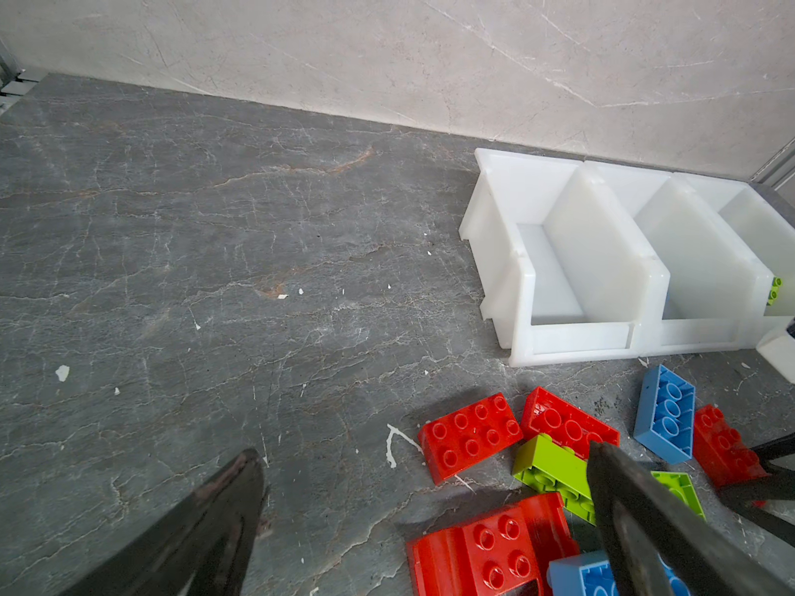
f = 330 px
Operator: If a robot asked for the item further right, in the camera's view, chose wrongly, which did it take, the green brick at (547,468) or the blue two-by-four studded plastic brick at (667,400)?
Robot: The green brick
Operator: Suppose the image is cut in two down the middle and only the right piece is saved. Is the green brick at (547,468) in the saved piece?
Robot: Yes
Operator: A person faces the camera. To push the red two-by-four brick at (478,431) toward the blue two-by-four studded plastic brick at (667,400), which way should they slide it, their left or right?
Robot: Left
